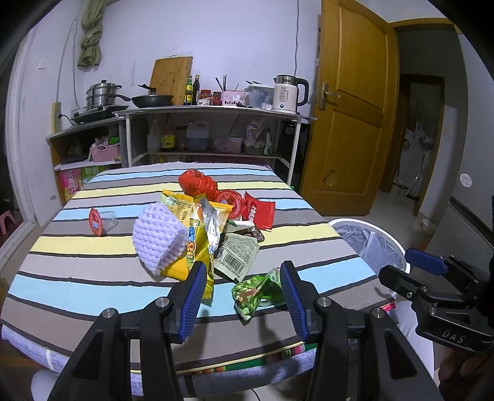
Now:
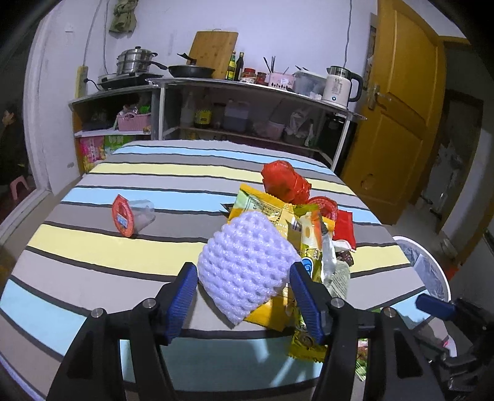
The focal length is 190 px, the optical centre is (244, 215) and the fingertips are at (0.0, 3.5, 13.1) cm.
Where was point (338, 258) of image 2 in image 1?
[245, 234]
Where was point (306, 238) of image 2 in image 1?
[192, 214]
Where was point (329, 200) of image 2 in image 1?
[233, 192]
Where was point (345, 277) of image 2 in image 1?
[247, 246]
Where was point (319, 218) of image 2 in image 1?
[201, 201]
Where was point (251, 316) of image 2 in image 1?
[169, 271]
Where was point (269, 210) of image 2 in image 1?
[184, 204]
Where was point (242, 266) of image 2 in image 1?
[149, 236]
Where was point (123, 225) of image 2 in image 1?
[96, 227]
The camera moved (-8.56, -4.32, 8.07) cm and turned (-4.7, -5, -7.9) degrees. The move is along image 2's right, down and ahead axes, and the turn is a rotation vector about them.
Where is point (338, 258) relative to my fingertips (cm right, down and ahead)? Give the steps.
In image 1: (245, 234)
Lens distortion: too large to triangulate
Depth by eye ≈ 20.3 cm
Right of the camera ≈ 11.1 cm
Down from the camera ≈ 5.1 cm
From the fingertips = (right, down, depth) - fingertips = (11.1, 5.1, 20.3) - (0.0, 3.5, 13.1) = (11.1, 1.6, 7.2) cm
If I closed now, would that point be between the fingertips? no
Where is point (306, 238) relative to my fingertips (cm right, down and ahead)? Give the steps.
In image 1: (192, 214)
Lens distortion: small
With the camera's turn undone = (192, 214) rotated by (4.7, 5, 7.9) degrees = (211, 193)
Parallax in x = 211 - 306 = -95 px
Pixels from centre = 211 - 244 = -33 px
Depth = (focal length · move right - pixels from centre · move ahead) / parallax = (190 · (-8.56) - (-33) · 8.07) / (-95) = (-1626.4 - (-266.31)) / (-95) = -1360.09 / (-95) = 14.3 cm
Right of the camera ≈ 4.8 cm
Down from the camera ≈ 1.8 cm
From the fingertips = (right, down, depth) - fingertips = (4.8, 1.8, 14.3) - (0.0, 3.5, 13.1) = (4.8, -1.7, 1.2) cm
If I closed now, would that point be between the fingertips? no
